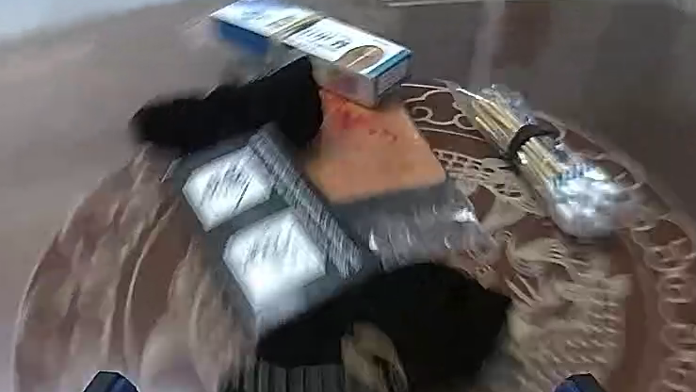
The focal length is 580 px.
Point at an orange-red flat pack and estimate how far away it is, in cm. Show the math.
Location: (382, 152)
Endpoints: (316, 142), (442, 171)
Apparent size = sqrt((442 - 316)^2 + (171 - 142)^2) = 129 px
Real size: about 7.0 cm
Distance from the camera = focal length * real size / apparent size = 580 * 7.0 / 129 = 31.5 cm
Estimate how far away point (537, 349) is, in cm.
23.7
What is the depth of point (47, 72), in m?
0.390
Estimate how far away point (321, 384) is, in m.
0.180
